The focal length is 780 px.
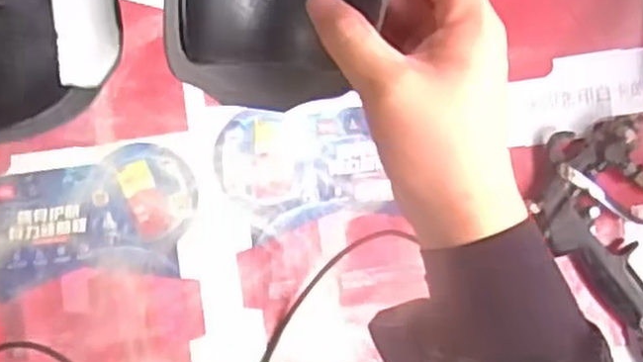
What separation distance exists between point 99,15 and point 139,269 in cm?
32.2

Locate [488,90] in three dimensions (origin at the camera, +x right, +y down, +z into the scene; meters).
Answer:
(0.073, -0.040, 0.348)

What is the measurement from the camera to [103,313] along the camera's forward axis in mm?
652

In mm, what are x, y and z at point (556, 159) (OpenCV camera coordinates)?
(196, -19, 673)

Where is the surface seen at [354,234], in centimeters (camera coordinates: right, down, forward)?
(2.7, 4.6, 67.3)

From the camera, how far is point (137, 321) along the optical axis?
653mm

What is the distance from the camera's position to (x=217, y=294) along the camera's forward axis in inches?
25.95

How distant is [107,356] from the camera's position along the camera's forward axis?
652 millimetres

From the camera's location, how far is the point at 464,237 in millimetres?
347

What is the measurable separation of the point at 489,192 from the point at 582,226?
0.359 m

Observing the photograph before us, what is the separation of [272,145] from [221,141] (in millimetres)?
44

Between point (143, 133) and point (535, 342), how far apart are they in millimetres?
405

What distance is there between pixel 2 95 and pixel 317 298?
1.177 ft

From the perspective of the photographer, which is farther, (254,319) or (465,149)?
(254,319)

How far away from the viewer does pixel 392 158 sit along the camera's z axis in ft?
1.147

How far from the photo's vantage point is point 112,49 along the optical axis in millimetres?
382

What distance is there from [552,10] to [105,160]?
409mm

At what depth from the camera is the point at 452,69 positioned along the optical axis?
34.0 cm

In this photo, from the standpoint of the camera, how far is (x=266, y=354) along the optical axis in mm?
663

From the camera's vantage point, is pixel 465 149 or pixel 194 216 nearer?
pixel 465 149
